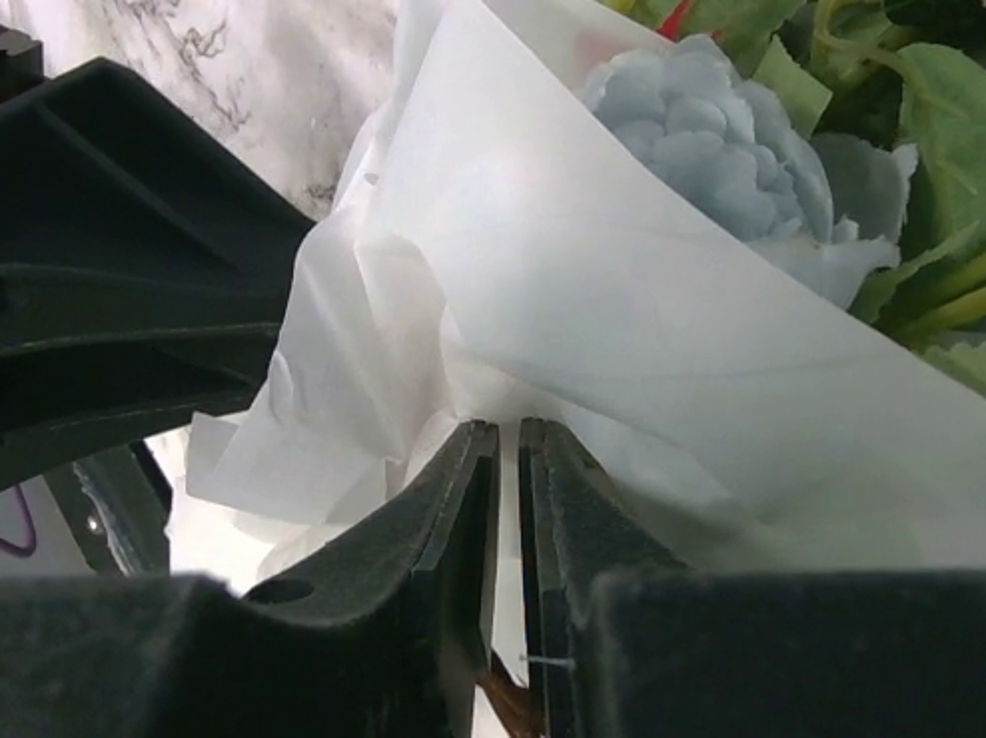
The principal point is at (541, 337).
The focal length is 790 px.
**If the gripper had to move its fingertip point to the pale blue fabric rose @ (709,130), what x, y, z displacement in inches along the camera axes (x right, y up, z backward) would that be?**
[1.2, 2.0, 1.3]

